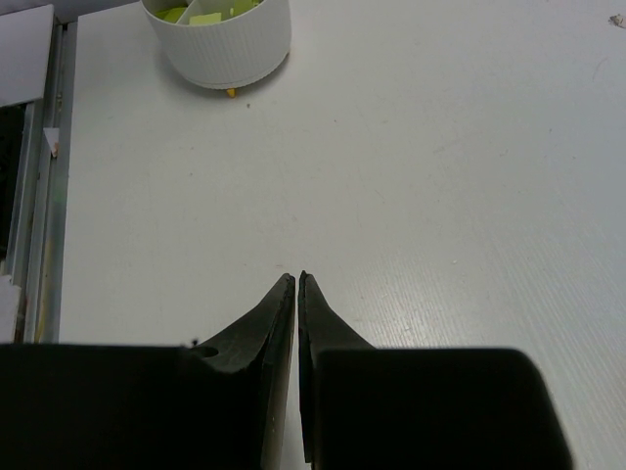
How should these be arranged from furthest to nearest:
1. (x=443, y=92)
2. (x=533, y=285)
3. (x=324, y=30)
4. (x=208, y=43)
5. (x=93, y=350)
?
(x=324, y=30) → (x=443, y=92) → (x=208, y=43) → (x=533, y=285) → (x=93, y=350)

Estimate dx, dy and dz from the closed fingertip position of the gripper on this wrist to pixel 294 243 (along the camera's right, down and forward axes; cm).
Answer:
(-1.1, -1.4, 20.3)

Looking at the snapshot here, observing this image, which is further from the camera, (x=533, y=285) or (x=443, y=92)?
(x=443, y=92)

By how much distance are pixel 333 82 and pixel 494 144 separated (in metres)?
0.19

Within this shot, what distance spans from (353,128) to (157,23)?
21.6 centimetres

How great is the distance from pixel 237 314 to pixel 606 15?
52.9 centimetres

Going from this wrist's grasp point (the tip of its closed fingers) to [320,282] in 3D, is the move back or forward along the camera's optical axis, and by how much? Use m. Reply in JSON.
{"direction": "forward", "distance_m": 0.184}

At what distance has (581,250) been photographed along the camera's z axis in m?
0.32

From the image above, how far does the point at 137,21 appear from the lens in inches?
20.46

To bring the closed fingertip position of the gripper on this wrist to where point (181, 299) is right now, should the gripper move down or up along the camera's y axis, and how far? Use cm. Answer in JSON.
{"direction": "down", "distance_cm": 3.5}

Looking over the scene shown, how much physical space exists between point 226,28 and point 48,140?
0.27 m

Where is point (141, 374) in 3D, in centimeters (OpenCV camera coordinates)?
(-1.4, 1.1, 3.2)

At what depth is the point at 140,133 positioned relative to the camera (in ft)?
1.41

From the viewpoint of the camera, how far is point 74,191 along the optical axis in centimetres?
40.2

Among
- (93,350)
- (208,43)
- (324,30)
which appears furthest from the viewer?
(324,30)

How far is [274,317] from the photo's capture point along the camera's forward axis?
0.10 m

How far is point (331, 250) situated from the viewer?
34.6cm

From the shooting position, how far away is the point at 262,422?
2.31 inches

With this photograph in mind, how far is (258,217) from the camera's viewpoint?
36.7 cm

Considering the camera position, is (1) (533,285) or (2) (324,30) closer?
(1) (533,285)

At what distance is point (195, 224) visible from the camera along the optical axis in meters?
0.37

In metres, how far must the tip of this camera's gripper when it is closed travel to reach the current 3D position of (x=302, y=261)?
0.19

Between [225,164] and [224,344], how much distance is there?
34.2 centimetres

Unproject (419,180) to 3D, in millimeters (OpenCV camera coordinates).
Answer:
(102, -58, 369)

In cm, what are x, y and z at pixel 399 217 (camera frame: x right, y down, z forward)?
(7.9, -2.1, 35.4)

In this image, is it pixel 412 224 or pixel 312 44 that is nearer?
pixel 412 224

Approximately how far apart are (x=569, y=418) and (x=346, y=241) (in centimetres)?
21.4
